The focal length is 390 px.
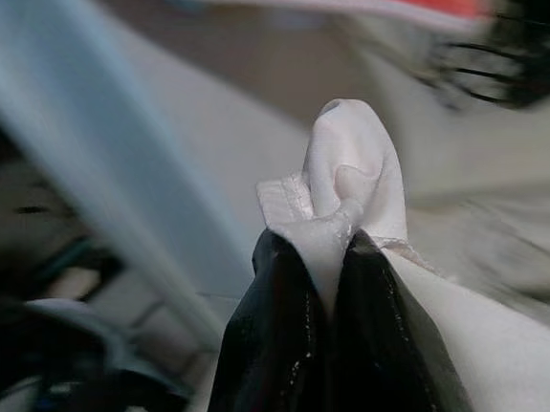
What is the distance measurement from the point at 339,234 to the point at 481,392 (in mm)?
40

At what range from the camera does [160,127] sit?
0.278 meters

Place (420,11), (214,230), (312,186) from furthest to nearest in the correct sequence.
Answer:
(214,230)
(420,11)
(312,186)

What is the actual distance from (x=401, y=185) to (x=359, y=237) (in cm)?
4.8

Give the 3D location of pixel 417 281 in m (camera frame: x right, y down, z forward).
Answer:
(0.033, 0.017, 0.088)

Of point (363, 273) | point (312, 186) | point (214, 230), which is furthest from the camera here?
point (214, 230)

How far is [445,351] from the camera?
0.063 meters

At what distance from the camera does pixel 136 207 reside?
1.218 ft

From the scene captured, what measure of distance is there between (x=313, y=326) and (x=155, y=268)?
1.265 ft

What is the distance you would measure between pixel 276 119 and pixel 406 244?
0.867 ft

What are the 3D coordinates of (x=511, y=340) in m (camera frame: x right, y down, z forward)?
(0.050, 0.029, 0.080)

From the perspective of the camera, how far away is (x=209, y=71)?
30.3cm

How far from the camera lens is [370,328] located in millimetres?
61

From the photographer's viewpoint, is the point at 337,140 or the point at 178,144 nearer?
the point at 337,140

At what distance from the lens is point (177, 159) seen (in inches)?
11.44

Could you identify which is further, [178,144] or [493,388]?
[178,144]

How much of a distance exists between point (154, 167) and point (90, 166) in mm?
92

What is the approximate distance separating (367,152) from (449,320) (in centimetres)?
5.3

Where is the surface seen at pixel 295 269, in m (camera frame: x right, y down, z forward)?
(0.004, 0.011, 0.068)

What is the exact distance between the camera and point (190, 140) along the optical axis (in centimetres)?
29.3

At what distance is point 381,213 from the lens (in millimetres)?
111

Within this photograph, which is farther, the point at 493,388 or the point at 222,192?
the point at 222,192

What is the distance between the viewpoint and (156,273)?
0.423m
